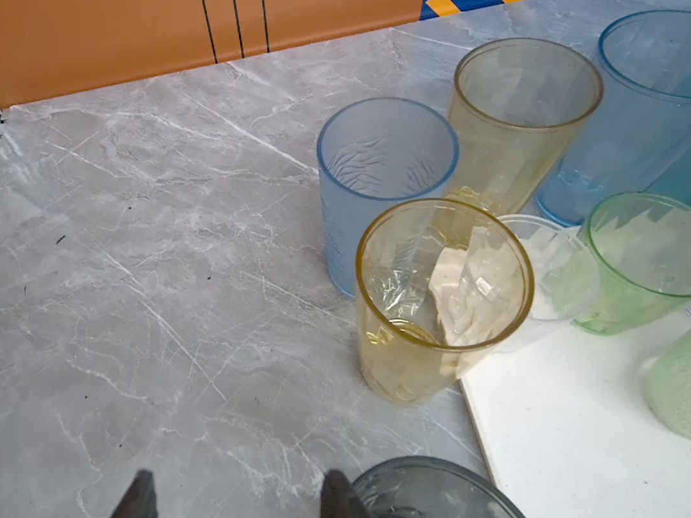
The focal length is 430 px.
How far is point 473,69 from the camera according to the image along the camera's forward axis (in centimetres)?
32.6

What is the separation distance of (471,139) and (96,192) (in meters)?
0.369

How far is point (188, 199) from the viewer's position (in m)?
0.427

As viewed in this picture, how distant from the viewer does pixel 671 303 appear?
1.014 feet

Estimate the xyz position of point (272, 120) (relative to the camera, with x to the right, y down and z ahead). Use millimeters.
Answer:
(-86, -148, 486)

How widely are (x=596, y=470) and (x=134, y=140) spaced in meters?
0.498

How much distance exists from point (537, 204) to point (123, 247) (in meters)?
0.388

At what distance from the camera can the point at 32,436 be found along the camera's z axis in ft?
0.991

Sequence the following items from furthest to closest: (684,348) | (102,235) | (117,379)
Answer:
(102,235) > (117,379) > (684,348)

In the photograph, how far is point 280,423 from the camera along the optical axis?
32.6cm

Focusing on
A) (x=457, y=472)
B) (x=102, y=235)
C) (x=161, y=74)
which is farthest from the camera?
(x=161, y=74)

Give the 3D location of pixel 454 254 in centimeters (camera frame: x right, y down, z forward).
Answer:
(6.1, -0.3, 28.4)

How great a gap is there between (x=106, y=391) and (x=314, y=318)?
0.602 feet

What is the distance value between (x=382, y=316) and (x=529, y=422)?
6.98 inches

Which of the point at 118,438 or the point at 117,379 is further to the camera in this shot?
the point at 117,379

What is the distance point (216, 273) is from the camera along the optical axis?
38.6 centimetres

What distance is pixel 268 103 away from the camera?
1.643 feet

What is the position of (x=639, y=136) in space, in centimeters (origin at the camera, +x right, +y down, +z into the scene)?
(18.1, -7.4, 33.1)

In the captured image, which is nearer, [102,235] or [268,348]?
[268,348]

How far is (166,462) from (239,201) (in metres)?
0.235

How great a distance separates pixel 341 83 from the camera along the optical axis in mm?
519

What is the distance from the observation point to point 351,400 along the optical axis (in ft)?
1.114

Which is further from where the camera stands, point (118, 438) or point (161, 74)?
point (161, 74)
